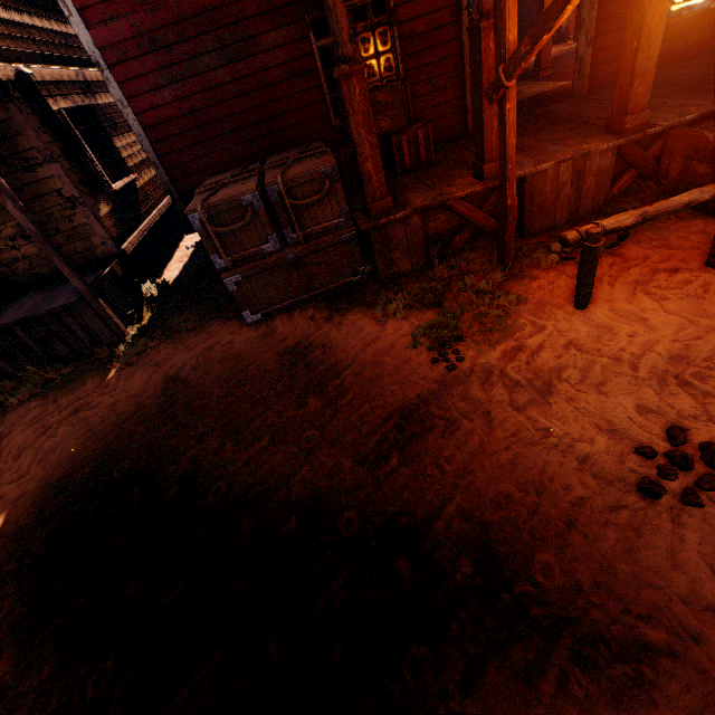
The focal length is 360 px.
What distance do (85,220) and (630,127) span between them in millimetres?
9003

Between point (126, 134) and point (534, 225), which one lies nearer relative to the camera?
point (534, 225)

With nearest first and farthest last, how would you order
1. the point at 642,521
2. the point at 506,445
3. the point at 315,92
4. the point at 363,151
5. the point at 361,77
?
the point at 642,521
the point at 506,445
the point at 361,77
the point at 363,151
the point at 315,92

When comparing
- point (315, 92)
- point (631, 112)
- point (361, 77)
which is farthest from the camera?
point (315, 92)

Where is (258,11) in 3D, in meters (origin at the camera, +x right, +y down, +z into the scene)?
(-1.53, -5.33, 5.52)

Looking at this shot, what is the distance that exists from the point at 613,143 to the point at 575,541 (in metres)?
5.15

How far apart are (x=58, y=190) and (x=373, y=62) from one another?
298 inches

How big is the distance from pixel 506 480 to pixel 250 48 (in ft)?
23.7

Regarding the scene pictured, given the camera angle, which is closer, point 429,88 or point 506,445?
point 506,445

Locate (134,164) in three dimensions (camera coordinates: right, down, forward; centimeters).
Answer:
(-560, -484, 898)

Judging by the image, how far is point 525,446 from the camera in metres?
2.96

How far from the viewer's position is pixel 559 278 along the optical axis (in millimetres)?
4500

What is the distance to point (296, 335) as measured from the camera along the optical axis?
508 centimetres

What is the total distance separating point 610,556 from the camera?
2.26 m

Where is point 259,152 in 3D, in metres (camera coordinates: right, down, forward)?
(-1.82, -3.81, 6.64)

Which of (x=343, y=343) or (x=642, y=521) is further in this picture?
(x=343, y=343)

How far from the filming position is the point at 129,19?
532 centimetres

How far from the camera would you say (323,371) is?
14.3 feet

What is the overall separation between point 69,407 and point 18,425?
82cm

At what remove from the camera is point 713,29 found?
6785 mm

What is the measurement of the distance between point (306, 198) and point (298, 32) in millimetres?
3177

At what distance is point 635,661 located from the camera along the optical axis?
6.21 feet

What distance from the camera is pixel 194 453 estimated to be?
3861 millimetres
